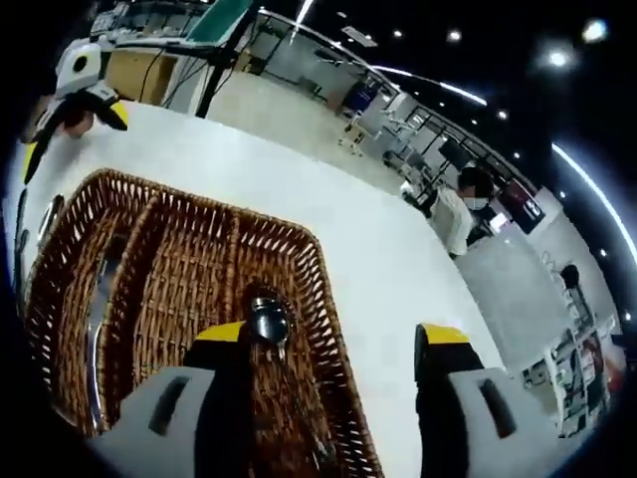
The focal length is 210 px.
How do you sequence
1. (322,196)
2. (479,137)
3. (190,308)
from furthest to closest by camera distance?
1. (479,137)
2. (322,196)
3. (190,308)

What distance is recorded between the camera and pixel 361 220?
42.4 centimetres

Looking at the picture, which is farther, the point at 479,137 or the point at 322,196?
the point at 479,137

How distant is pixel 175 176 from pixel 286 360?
262 mm

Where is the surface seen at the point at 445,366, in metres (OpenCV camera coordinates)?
(0.048, 0.056, 0.064)

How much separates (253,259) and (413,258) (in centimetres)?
35.7

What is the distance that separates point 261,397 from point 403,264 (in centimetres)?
35.4

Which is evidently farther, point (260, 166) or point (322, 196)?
point (322, 196)

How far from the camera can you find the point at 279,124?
289.7cm

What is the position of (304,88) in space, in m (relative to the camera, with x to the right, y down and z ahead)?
(-0.680, -3.786, 4.608)

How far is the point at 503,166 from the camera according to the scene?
141.55 inches

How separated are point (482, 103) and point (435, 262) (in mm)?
4468

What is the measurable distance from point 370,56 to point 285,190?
604.1cm

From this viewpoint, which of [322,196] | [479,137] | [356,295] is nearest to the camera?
[356,295]

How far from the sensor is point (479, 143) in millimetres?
3903

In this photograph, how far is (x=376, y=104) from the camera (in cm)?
486.2

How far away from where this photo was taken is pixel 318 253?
0.658 feet

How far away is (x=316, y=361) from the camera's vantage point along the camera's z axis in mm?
155

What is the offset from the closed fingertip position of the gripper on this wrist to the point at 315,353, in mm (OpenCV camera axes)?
(-24, 50, 33)

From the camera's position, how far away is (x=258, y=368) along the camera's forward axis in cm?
13.2

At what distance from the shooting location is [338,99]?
15.635ft

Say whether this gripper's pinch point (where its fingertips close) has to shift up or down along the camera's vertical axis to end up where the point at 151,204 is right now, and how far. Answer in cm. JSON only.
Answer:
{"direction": "up", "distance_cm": 7.7}

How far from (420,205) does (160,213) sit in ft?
13.764

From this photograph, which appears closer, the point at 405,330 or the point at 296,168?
the point at 405,330

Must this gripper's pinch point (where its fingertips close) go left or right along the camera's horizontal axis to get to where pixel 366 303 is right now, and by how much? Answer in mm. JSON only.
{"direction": "right", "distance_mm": 39}

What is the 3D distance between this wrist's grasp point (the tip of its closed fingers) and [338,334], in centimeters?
3.0

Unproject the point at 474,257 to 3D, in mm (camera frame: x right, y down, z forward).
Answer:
(516, 93, 620)
